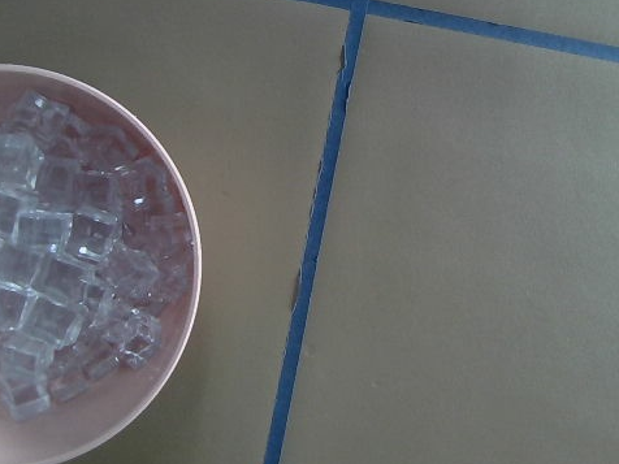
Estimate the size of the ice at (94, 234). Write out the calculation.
Real size ≈ 2.9 cm
Opposite edges: (88, 260), (100, 211)
Size in pixels = sqrt((100 - 88)^2 + (260 - 211)^2) = 50 px
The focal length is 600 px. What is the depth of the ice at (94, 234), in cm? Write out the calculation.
Depth = focal length * real size / size in pixels = 600 * 2.9 / 50 = 34.8 cm
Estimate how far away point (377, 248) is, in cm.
39.7
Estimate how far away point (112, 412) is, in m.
0.318
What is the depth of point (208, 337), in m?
0.394
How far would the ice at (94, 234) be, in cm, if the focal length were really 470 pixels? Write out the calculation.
Depth = focal length * real size / size in pixels = 470 * 2.9 / 50 = 27.3 cm
